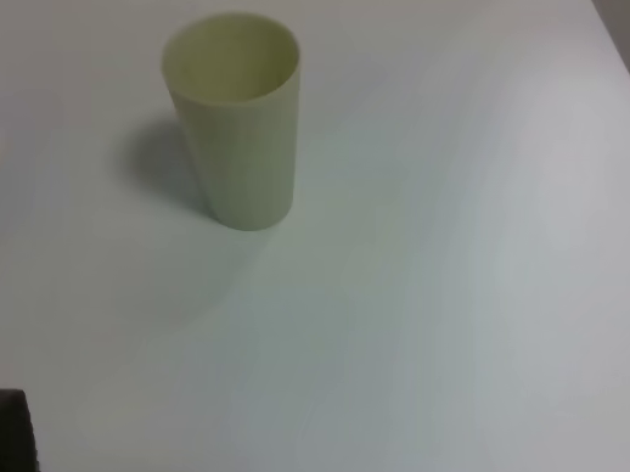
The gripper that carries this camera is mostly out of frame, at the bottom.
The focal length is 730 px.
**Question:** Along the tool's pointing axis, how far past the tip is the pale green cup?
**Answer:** 32.6cm from the fingertips.

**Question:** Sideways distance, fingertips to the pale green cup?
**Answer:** From here, 5.4cm to the left.

